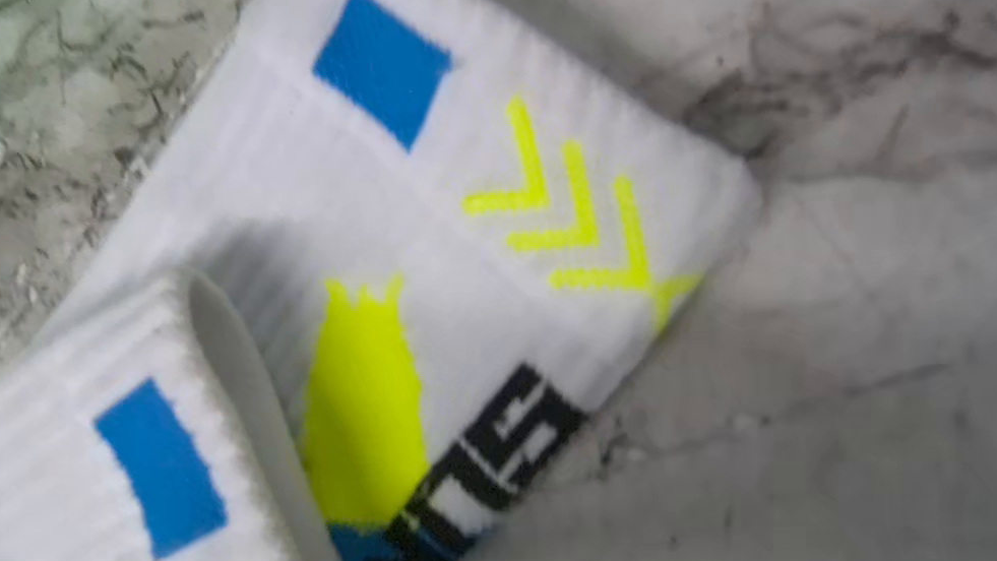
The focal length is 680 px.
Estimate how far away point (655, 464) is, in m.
0.098
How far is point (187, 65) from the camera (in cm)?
13.9
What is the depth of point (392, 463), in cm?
10.1
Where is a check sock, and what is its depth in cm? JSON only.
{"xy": [451, 225], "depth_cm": 9.7}
